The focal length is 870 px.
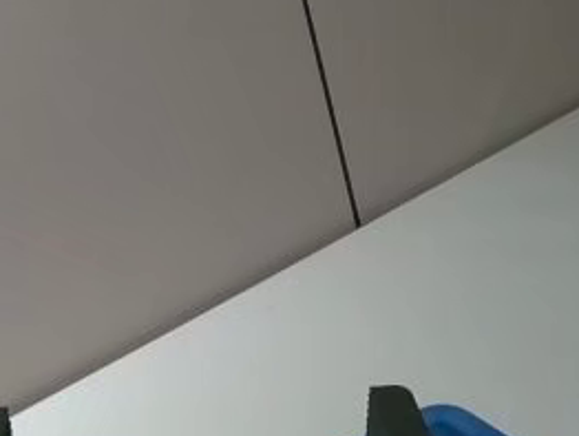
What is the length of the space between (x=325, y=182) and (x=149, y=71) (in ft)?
0.547

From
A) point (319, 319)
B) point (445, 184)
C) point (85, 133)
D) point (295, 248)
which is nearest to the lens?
point (85, 133)

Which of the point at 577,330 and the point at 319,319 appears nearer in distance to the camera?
the point at 577,330

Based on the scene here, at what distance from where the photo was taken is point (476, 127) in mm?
717

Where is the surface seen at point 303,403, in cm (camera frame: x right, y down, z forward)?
(0.6, 10.1, 49.6)

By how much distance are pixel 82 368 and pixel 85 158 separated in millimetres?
138

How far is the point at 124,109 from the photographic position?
0.536m

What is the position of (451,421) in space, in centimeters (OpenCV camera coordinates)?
(6.0, 7.6, 35.4)

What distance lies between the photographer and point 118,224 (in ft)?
1.813

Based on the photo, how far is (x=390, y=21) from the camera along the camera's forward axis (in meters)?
0.643

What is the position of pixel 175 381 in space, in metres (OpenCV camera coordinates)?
(-0.070, 0.098, 0.534)

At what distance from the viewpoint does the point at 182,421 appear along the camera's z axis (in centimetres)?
49.9

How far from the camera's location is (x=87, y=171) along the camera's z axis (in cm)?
53.1

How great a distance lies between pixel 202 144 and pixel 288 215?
0.091m

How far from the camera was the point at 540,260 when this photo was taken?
1.901ft

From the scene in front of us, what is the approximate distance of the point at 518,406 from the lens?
0.463 m

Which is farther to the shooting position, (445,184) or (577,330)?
(445,184)

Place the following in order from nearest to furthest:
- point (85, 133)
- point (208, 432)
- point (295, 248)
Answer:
1. point (208, 432)
2. point (85, 133)
3. point (295, 248)

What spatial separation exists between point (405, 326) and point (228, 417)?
121 mm

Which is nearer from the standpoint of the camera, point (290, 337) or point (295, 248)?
point (290, 337)

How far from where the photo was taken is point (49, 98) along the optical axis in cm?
50.6

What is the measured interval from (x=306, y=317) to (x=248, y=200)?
0.092m

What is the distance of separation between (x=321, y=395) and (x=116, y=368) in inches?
5.59
